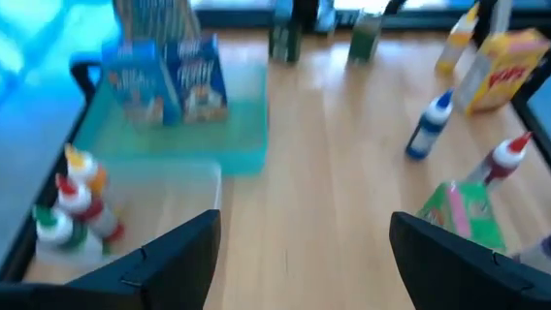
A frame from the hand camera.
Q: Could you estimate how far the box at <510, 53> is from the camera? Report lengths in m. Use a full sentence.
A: From the look of it, the box at <510, 53> is 0.44 metres from the camera.
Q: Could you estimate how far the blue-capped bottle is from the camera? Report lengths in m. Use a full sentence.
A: From the look of it, the blue-capped bottle is 0.41 metres from the camera.
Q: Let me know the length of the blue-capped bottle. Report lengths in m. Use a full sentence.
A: Based on the photo, the length of the blue-capped bottle is estimated at 0.11 metres.
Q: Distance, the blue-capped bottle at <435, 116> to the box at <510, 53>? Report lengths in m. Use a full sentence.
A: The box at <510, 53> lies at a distance from the blue-capped bottle at <435, 116> of about 0.16 metres.
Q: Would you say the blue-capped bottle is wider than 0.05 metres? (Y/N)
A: N.
